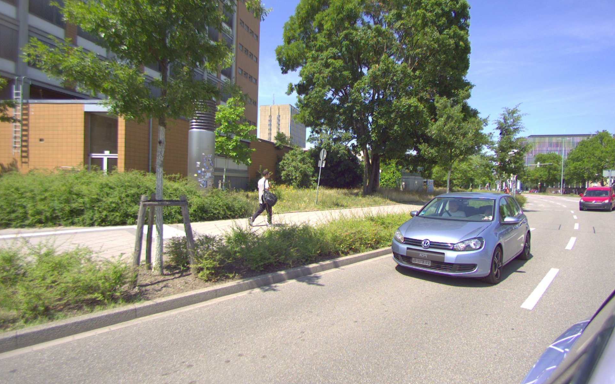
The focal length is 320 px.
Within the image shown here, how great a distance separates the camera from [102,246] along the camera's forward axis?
252 inches

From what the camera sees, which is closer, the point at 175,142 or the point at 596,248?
the point at 596,248

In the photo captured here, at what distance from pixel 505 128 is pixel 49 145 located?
27.9m

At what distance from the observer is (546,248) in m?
8.32

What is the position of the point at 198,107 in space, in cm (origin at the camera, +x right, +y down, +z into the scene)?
(-171, -128, 498)

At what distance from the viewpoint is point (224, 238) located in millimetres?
6357

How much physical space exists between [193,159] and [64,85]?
7098mm

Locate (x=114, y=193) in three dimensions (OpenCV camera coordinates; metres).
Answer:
(-5.52, 0.05, 9.05)

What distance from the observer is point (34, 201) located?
8436mm

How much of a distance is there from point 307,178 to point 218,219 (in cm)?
2160

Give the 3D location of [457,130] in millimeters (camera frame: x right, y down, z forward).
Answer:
(5618, -2213, 12034)

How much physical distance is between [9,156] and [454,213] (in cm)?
2241

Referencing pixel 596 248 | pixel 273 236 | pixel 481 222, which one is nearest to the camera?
pixel 481 222

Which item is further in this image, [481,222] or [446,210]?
[446,210]

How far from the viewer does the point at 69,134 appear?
1661 centimetres

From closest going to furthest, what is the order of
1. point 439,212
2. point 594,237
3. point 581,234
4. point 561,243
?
1. point 439,212
2. point 561,243
3. point 594,237
4. point 581,234

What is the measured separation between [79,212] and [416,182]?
36.1 metres

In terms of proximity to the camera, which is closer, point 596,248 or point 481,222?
point 481,222

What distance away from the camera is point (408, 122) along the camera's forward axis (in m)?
22.9

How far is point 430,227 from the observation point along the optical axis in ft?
18.3

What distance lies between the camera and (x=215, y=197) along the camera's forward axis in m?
11.3

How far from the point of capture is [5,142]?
1748cm

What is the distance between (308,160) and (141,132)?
21337 mm
